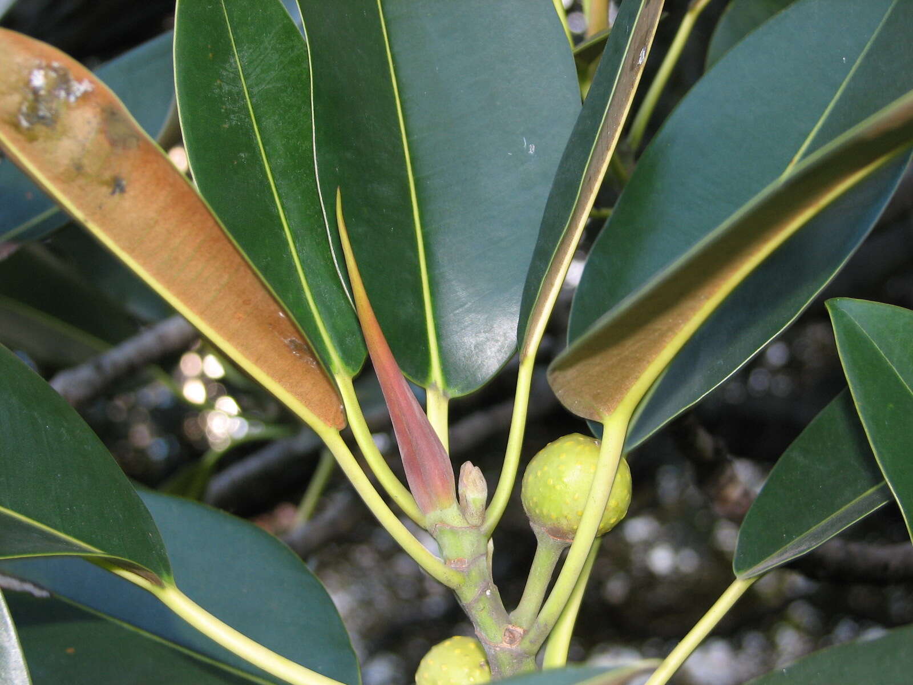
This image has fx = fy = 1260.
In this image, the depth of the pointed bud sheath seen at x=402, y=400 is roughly two hundred fifty-five millimetres.
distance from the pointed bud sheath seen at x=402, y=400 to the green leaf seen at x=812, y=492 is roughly one hundred eleven millimetres
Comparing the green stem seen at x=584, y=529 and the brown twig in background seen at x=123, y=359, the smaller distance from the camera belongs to the green stem.
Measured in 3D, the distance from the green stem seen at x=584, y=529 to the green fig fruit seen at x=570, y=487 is fourteen millimetres.
